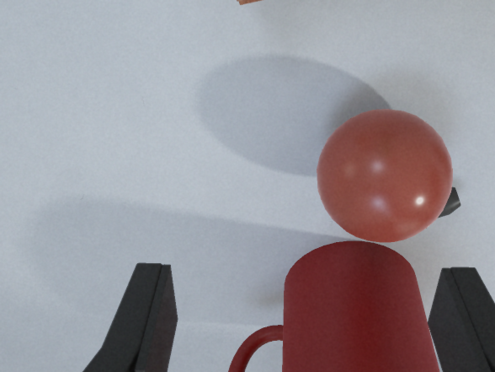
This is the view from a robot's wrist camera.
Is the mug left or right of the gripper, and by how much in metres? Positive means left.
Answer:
-0.030
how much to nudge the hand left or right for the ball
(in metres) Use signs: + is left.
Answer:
-0.037
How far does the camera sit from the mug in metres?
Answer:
0.266
